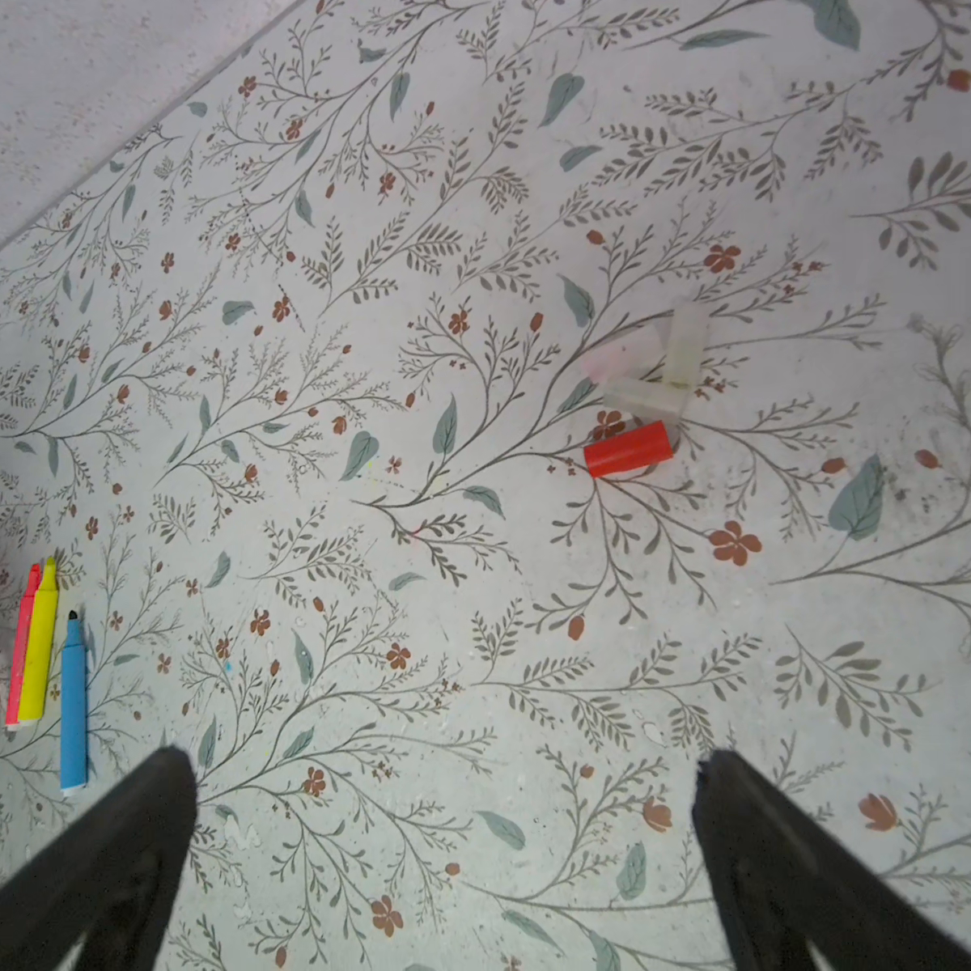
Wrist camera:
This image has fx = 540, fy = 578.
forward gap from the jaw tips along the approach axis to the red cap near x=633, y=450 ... 16.7 cm
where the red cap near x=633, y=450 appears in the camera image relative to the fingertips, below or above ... Above
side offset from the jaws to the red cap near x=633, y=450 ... Right 8.9 cm
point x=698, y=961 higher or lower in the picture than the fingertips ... Lower
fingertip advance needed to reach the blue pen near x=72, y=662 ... 24.9 cm
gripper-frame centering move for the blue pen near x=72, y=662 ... Left 28.3 cm / down 22.0 cm
